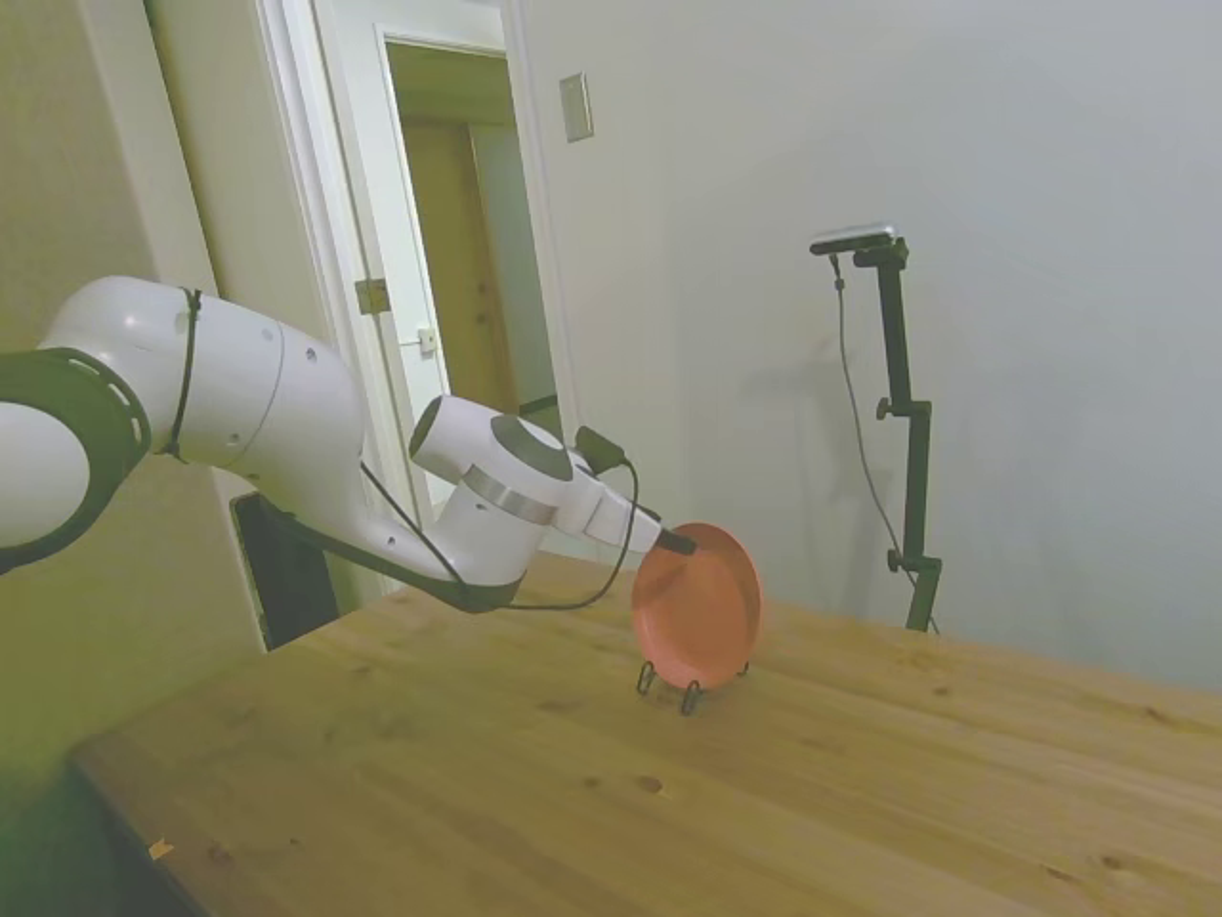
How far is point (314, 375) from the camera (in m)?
0.509
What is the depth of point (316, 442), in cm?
51.8
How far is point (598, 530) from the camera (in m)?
0.759
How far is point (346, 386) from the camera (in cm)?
53.3
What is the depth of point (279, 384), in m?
0.490
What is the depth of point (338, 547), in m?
0.590
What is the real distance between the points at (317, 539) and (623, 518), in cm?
30.3
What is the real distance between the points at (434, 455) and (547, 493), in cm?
12.2
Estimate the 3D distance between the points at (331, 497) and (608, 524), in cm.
29.2
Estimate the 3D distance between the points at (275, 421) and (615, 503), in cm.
35.6
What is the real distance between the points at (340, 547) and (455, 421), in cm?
16.9
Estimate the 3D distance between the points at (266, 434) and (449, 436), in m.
0.217
